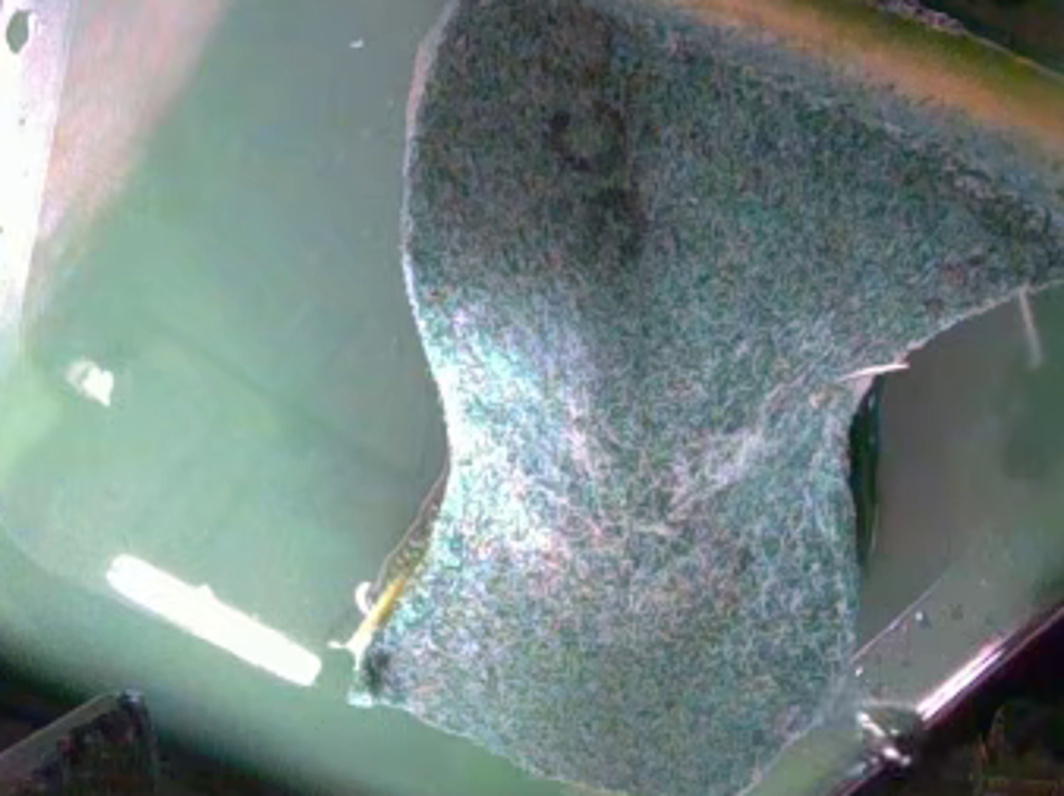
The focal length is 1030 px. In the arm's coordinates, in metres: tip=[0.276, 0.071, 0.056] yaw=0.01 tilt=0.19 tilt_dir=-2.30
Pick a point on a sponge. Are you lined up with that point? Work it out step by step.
Sponge: pixel (675, 423)
Going straight down, the gripper lands at: (593, 537)
Offset right in the image ≈ 0.008 m
Offset up in the image ≈ 0.018 m
Image right, in the arm's axes = (cos(yaw), sin(yaw)) = (cos(0.01), sin(0.01)) = (1.000, 0.010)
Image up, in the arm's axes = (-sin(yaw), cos(yaw)) = (-0.010, 1.000)
Move = offset right × image right + offset up × image up = 0.008 × (1.000, 0.010) + 0.018 × (-0.010, 1.000) = (0.008, 0.018) m
Goal = tip + move = (0.276, 0.071) + (0.008, 0.018) = (0.284, 0.089) m
Length of the move = √(0.008² + 0.018²) = 0.01970 m
Lined up (within 0.02 m)? 0.01970 < 0.02, so yes
